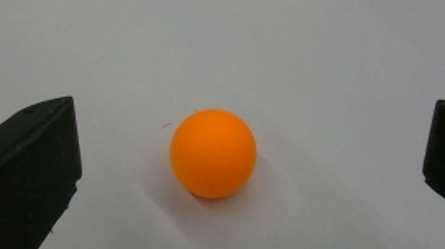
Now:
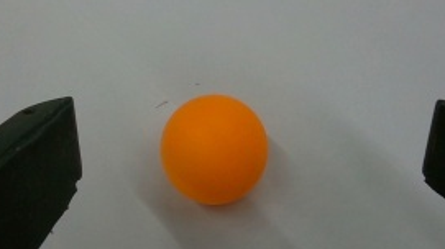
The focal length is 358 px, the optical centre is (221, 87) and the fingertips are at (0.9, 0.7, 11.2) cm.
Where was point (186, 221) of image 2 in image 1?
[189, 216]
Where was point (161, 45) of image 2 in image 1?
[163, 79]
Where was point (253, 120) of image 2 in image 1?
[246, 128]
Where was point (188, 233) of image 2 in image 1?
[191, 226]
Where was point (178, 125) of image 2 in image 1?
[183, 132]
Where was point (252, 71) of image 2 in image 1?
[240, 101]
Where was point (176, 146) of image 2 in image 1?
[183, 149]
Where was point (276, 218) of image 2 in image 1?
[267, 214]
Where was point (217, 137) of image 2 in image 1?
[218, 137]
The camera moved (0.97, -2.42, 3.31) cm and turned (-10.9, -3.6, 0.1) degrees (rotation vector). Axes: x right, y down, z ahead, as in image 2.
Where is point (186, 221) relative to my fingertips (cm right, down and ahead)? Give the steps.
Match in image 1: (189, 216)
Lens distortion: small
Corrected for the turn = (189, 216) rotated by (10.9, 3.6, -0.1) degrees = (213, 143)
Disparity in y = 143 - 221 = -78 px
Pixels from centre = 143 - 87 = 56 px
Depth = (focal length * move down - pixels from centre * move ahead) / disparity = (358 * (-2.42) - 56 * 3.31) / (-78) = (-866.36 - 185.36) / (-78) = -1051.72 / (-78) = 13.5 cm
Right of the camera = (x - centre x) * depth / focal length = (186 - 221) * 13.5 / 358 = -1.3 cm
Down from the camera = (y - centre y) * depth / focal length = (221 - 87) * 13.5 / 358 = 5.1 cm
From the fingertips = (right, down, depth) - fingertips = (-1.3, 5.1, 13.5) - (0.9, 0.7, 11.2) = (-2.2, 4.4, 2.3) cm
Between the fingers? no
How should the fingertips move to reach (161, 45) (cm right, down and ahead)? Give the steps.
Match in image 1: (163, 79)
Lens distortion: small
Corrected for the turn = (163, 79) rotated by (10.9, 3.6, -0.1) degrees = (185, 10)
Disparity in y = 10 - 45 = -35 px
Pixels from centre = 10 - 87 = -77 px
Depth = (focal length * move down - pixels from centre * move ahead) / disparity = (358 * (-2.42) - (-77) * 3.31) / (-35) = (-866.36 - (-254.87)) / (-35) = -611.49 / (-35) = 17.5 cm
Right of the camera = (x - centre x) * depth / focal length = (161 - 221) * 17.5 / 358 = -2.9 cm
Down from the camera = (y - centre y) * depth / focal length = (45 - 87) * 17.5 / 358 = -2.1 cm
From the fingertips = (right, down, depth) - fingertips = (-2.9, -2.1, 17.5) - (0.9, 0.7, 11.2) = (-3.8, -2.8, 6.3) cm
Between the fingers? no
